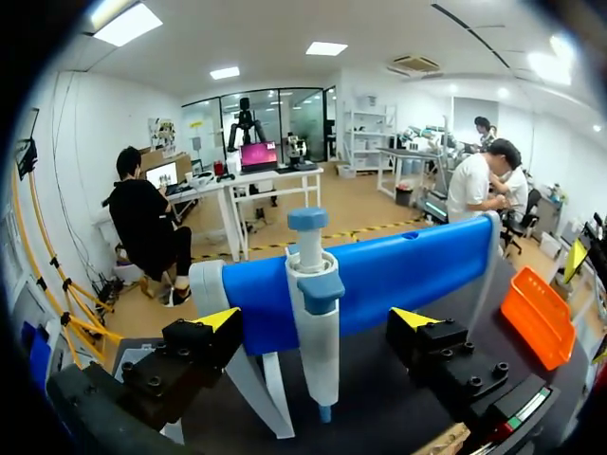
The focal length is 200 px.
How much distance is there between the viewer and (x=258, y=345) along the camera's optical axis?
0.12 meters

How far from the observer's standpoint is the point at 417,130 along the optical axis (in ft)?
7.31

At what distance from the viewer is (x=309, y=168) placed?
1618mm

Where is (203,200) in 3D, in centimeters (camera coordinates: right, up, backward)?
(-205.8, 68.2, -335.1)

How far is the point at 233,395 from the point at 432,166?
18.365ft

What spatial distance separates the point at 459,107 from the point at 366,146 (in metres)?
3.43

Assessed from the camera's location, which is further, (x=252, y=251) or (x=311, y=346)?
(x=252, y=251)

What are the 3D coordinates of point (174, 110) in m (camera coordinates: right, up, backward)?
(-3.428, 3.145, -3.374)

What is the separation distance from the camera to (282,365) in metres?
0.29

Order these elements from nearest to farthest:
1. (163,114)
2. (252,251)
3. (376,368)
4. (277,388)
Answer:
(277,388) < (376,368) < (252,251) < (163,114)

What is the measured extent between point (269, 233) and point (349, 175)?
2520 mm

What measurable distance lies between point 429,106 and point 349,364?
6308 millimetres

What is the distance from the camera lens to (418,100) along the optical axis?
396.9 cm

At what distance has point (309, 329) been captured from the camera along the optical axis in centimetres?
9.4

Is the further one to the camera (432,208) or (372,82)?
(372,82)

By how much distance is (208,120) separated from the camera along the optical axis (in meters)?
4.20

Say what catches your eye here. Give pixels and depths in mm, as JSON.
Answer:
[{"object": "stand", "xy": [408, 270], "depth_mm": 136}]

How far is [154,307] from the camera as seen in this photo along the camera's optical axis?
1.25 metres
